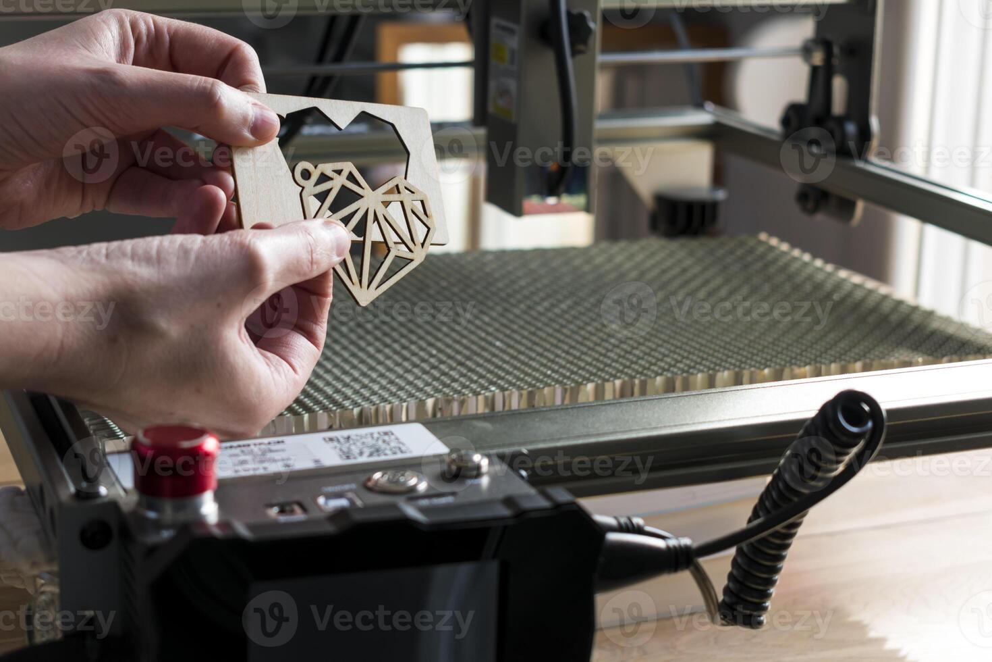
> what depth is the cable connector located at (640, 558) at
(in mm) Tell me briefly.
The depth of the cable connector located at (640, 558) is 542 millimeters.
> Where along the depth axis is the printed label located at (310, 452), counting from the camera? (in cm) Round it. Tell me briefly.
The estimated depth of the printed label located at (310, 452) from the camera is 56 centimeters.
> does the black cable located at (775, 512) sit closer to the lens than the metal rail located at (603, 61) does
yes
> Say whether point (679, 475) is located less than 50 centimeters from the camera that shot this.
no
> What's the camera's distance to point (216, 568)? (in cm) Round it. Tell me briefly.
Seen from the camera, point (216, 568) lies at a depth of 48 centimeters.
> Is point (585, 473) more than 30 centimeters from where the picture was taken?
yes
